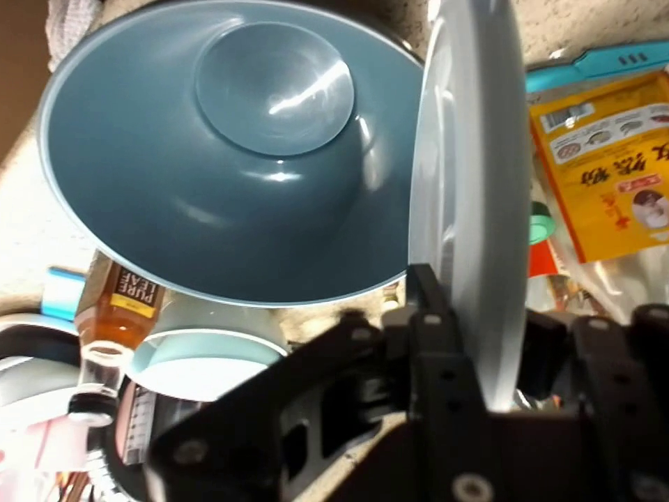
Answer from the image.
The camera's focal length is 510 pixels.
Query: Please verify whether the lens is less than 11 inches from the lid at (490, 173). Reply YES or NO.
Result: YES
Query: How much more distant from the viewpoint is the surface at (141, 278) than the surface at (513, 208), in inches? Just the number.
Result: 16
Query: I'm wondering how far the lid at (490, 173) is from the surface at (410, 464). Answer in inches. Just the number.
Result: 3
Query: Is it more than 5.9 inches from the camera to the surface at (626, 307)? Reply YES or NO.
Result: YES
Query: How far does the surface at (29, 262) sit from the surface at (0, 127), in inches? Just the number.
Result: 10
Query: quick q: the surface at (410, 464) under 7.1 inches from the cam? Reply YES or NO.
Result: YES
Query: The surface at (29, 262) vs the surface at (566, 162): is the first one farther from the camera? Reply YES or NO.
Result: YES
